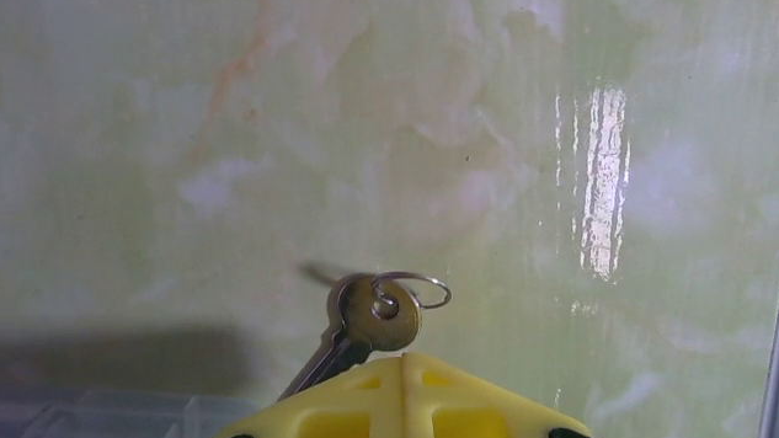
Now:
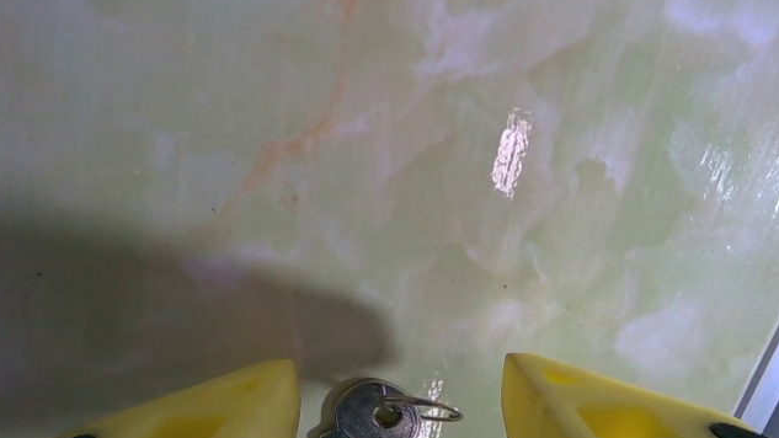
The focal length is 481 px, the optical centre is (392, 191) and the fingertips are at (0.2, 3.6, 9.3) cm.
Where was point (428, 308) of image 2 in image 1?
[398, 193]
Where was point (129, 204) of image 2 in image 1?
[128, 146]
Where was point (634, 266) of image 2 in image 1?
[600, 111]
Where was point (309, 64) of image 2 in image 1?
out of view
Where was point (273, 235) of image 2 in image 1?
[244, 149]
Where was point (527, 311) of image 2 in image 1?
[498, 181]
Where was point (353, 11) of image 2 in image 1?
out of view
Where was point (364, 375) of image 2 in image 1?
[356, 271]
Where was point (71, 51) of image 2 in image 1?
[62, 28]
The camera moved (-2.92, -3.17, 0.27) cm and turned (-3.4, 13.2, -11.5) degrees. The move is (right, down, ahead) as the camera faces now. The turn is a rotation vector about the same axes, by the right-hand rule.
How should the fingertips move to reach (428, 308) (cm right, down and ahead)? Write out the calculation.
Match in image 1: (398, 193)
Lens distortion: small
Corrected for the turn = (398, 193) rotated by (3.4, -13.2, 11.5) degrees = (289, 154)
Disparity in y = 154 − 308 = -154 px
Pixels from centre = 154 − 191 = -37 px
Depth = (focal length × move down − pixels from centre × move ahead) ÷ disparity = (481 × (-3.17) − (-37) × 0.27) ÷ (-154) = (-1524.77 − (-9.99)) ÷ (-154) = -1514.78 ÷ (-154) = 9.8 cm
Right of the camera = (x − centre x) × depth ÷ focal length = (428 − 392) × 9.8 ÷ 481 = 0.7 cm
Down from the camera = (y − centre y) × depth ÷ focal length = (308 − 191) × 9.8 ÷ 481 = 2.4 cm
Offset = (right, down, depth) − fingertips = (0.7, 2.4, 9.8) − (0.2, 3.6, 9.3) = (0.5, -1.2, 0.5) cm
Is that point where the fingertips would close? maybe
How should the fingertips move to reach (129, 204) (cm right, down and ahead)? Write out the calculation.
Match in image 1: (128, 146)
Lens distortion: small
Corrected for the turn = (128, 146) rotated by (3.4, -13.2, 11.5) degrees = (-23, 32)
Disparity in y = 32 − 204 = -172 px
Pixels from centre = 32 − 191 = -159 px
Depth = (focal length × move down − pixels from centre × move ahead) ÷ disparity = (481 × (-3.17) − (-159) × 0.27) ÷ (-172) = (-1524.77 − (-42.93)) ÷ (-172) = -1481.84 ÷ (-172) = 8.6 cm
Right of the camera = (x − centre x) × depth ÷ focal length = (129 − 392) × 8.6 ÷ 481 = -4.7 cm
Down from the camera = (y − centre y) × depth ÷ focal length = (204 − 191) × 8.6 ÷ 481 = 0.2 cm
Offset = (right, down, depth) − fingertips = (-4.7, 0.2, 8.6) − (0.2, 3.6, 9.3) = (-4.9, -3.4, -0.7) cm
Is that point where the fingertips would close? no
